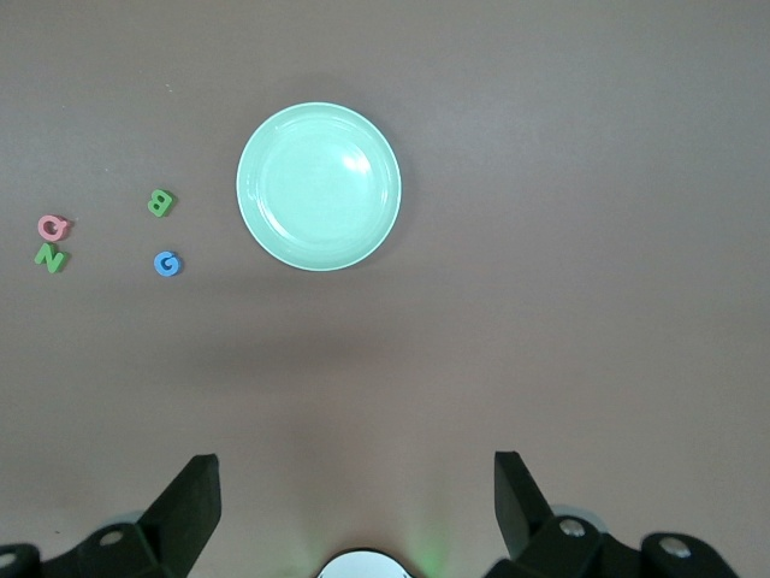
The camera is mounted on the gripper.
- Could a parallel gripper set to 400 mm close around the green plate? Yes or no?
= Yes
